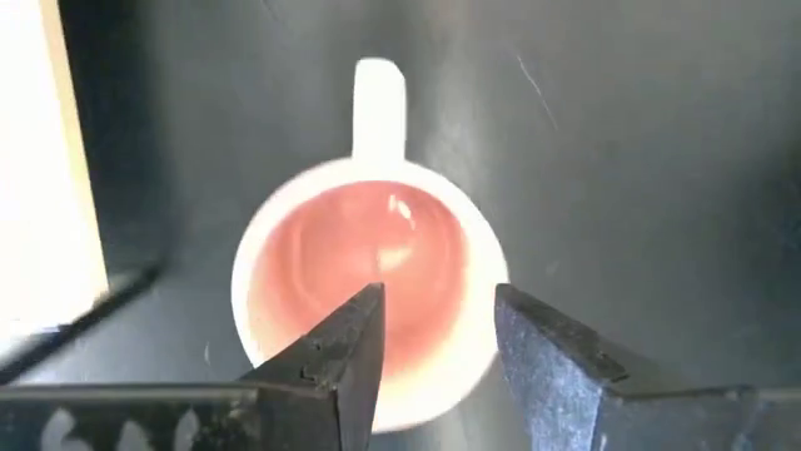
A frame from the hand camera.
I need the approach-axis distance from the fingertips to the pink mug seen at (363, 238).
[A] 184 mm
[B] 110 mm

B

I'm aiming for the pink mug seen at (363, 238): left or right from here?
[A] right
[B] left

B

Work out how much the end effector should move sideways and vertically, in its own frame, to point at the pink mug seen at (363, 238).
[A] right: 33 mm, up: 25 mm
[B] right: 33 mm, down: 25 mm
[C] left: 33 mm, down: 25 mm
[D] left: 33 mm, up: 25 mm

C

